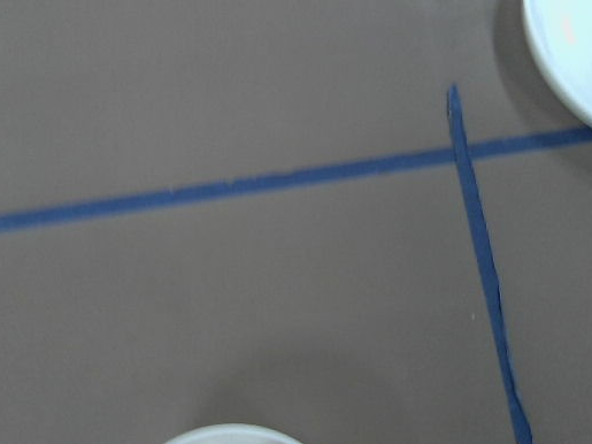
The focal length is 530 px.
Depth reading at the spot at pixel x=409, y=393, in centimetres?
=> From where the picture was taken, the spot at pixel x=409, y=393 is about 28.9 cm away.
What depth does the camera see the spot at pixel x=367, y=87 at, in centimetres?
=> The spot at pixel x=367, y=87 appears at a camera distance of 31.4 cm.
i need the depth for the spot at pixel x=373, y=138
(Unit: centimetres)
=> Looking through the camera, the spot at pixel x=373, y=138 is about 31.0 cm away.
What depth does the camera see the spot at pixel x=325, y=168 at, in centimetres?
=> Along the camera's viewing axis, the spot at pixel x=325, y=168 is 30.6 cm out.
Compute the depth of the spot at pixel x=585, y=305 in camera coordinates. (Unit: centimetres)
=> From where the picture was taken, the spot at pixel x=585, y=305 is about 29.9 cm away.
